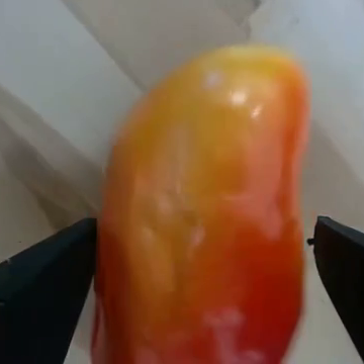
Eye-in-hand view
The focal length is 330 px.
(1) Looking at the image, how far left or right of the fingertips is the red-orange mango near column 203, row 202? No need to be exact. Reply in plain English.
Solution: The lateral shift required before the jaws line up with the red-orange mango near column 203, row 202 is 5 mm to the left.
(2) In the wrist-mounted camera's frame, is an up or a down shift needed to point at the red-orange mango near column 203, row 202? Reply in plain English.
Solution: In my own camera frame, to point at the red-orange mango near column 203, row 202 I have to go up.
